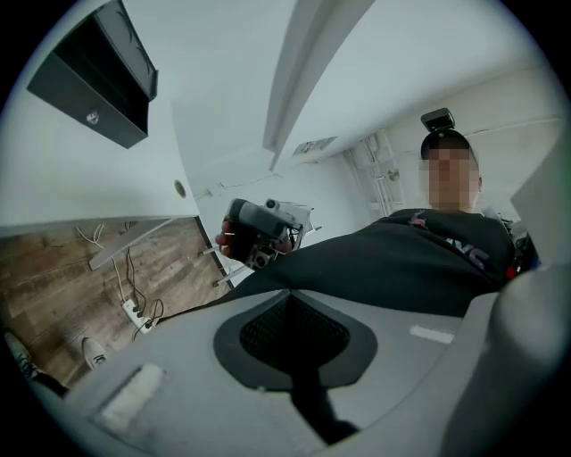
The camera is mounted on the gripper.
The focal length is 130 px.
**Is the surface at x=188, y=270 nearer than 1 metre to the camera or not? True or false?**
false

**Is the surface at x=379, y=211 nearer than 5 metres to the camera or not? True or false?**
true

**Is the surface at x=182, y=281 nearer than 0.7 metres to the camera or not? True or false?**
false

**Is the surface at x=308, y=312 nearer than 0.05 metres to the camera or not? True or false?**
false

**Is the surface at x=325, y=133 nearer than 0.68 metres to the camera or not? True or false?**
false

